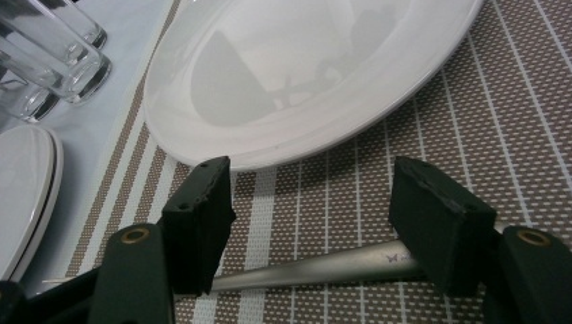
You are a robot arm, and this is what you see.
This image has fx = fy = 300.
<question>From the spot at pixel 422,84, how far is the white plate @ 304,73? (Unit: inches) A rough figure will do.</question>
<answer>3 in</answer>
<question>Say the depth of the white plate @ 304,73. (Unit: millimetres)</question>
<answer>157 mm</answer>
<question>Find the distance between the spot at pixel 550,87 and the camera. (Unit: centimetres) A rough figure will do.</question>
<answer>10 cm</answer>
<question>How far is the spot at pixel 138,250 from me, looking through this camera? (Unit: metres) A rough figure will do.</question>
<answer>0.06 m</answer>
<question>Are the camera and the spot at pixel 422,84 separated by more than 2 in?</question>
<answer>yes</answer>
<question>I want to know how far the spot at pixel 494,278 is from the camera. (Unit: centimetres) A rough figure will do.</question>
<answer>6 cm</answer>
